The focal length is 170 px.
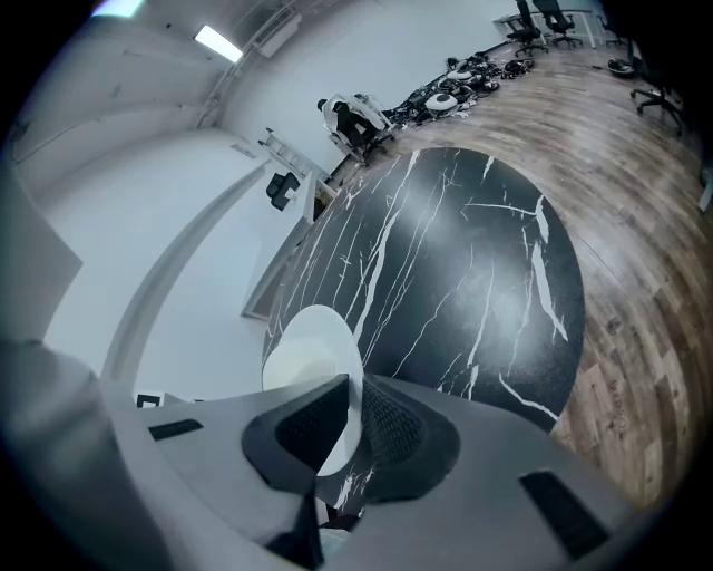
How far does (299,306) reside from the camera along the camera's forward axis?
1.457ft

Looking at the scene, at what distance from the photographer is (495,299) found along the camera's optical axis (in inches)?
5.27

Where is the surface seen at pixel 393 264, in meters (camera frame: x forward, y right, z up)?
(0.246, 0.055, 0.038)

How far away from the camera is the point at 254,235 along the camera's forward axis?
1.732m

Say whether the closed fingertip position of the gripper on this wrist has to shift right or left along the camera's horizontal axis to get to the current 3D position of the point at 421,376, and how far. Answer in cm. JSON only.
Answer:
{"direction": "right", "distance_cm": 7.5}

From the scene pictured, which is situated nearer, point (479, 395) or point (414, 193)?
point (479, 395)

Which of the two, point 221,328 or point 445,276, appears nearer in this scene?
point 445,276

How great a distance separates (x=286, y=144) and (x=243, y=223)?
8.987ft

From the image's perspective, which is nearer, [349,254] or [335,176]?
[349,254]

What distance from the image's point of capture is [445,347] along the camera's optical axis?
0.505ft

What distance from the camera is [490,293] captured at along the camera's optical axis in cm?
13.9

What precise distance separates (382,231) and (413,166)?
170 millimetres

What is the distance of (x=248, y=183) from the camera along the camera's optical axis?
2.144 m

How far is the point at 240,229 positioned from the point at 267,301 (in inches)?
37.79

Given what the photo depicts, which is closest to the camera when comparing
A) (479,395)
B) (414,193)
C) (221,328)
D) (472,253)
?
(479,395)

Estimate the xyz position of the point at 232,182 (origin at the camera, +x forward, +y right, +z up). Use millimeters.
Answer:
(1737, -1689, 1464)

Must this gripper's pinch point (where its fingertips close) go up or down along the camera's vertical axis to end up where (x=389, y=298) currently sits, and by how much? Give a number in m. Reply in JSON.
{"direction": "up", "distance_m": 0.042}

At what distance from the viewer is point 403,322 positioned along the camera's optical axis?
0.655ft

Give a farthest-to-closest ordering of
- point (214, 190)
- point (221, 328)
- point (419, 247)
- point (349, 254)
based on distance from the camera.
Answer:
point (214, 190) > point (221, 328) > point (349, 254) > point (419, 247)

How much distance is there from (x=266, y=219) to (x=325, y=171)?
2.401 m

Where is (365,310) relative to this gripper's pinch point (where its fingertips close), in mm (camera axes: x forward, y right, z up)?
(146, 21, 22)

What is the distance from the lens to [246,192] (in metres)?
2.009

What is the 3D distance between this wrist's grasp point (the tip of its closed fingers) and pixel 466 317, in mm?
127

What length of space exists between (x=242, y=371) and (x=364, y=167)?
3123 mm

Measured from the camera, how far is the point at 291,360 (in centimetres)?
15.6

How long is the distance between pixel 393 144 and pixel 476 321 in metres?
2.964

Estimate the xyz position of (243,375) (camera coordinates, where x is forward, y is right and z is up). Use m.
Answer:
(0.960, -0.784, -0.590)
